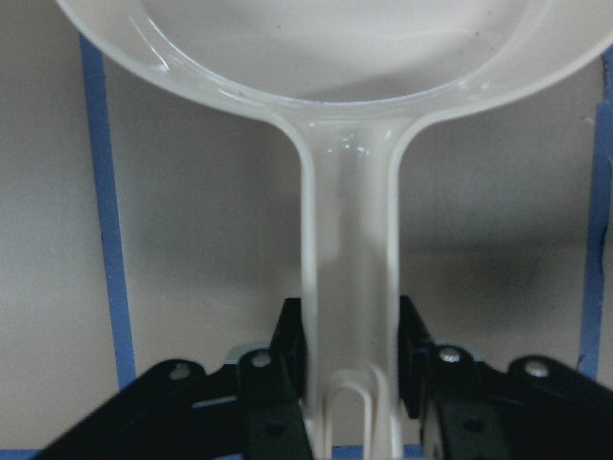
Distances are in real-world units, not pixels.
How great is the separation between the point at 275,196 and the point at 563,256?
0.144m

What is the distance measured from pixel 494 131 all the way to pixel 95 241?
20.3 centimetres

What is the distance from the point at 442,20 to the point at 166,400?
0.169 m

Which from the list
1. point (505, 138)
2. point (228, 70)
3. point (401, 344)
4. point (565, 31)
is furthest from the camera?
point (505, 138)

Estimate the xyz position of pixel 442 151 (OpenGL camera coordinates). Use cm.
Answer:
(6.4, 3.7, -21.4)

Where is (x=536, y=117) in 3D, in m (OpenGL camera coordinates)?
(0.109, 0.054, -0.212)

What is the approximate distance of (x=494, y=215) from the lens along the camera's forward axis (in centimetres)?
21.6

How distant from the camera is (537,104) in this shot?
21.2cm

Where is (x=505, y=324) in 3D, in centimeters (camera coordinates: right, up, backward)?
(9.6, -4.7, -21.9)

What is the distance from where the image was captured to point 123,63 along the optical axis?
142 mm

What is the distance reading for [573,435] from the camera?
0.094m

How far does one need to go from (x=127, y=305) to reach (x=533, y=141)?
0.215m

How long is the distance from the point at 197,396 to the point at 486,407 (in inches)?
2.44

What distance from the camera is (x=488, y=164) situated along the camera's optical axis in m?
0.214

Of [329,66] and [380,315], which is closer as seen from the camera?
[380,315]

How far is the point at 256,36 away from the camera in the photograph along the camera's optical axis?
0.586 ft

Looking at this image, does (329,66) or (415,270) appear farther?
(415,270)

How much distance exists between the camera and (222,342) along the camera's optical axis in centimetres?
22.2

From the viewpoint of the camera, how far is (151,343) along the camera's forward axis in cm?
22.3

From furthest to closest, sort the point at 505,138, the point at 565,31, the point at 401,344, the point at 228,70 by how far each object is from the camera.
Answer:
the point at 505,138 > the point at 228,70 > the point at 565,31 > the point at 401,344

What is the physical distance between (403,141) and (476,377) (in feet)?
0.248

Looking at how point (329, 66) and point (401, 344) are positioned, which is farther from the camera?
point (329, 66)

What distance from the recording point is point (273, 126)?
0.215 metres
